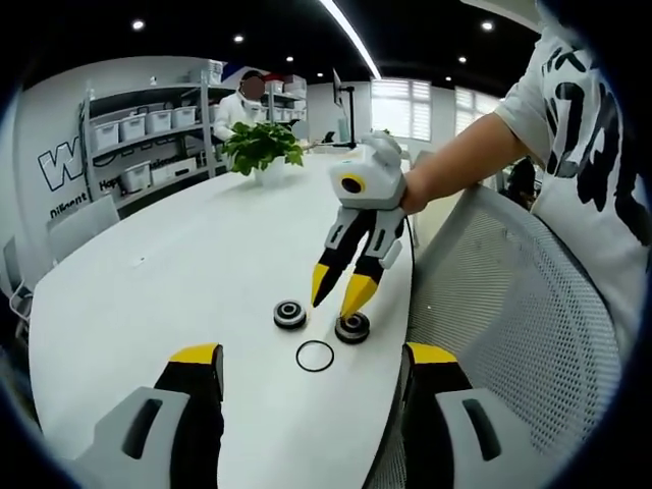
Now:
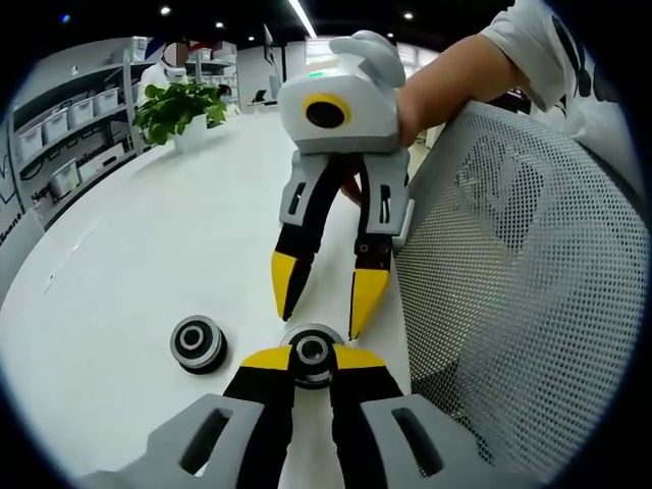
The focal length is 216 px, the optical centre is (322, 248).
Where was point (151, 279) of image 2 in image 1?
[253, 277]
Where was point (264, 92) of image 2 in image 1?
[333, 133]
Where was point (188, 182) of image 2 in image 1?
[275, 216]
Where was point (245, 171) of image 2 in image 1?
[319, 215]
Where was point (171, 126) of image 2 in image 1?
[255, 162]
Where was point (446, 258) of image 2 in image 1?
[442, 291]
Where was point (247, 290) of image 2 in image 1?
hidden
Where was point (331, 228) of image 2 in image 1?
hidden
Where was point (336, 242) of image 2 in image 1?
hidden
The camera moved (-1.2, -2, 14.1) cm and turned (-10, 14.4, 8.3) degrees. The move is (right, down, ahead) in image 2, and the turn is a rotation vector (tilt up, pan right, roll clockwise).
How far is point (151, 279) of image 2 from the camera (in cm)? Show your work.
Match in image 1: (253, 277)
Lens distortion: too large to triangulate
Depth ≈ 18.0 cm
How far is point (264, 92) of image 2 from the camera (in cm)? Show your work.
Match in image 1: (333, 133)
Lens distortion: too large to triangulate
Depth ≈ 157.1 cm
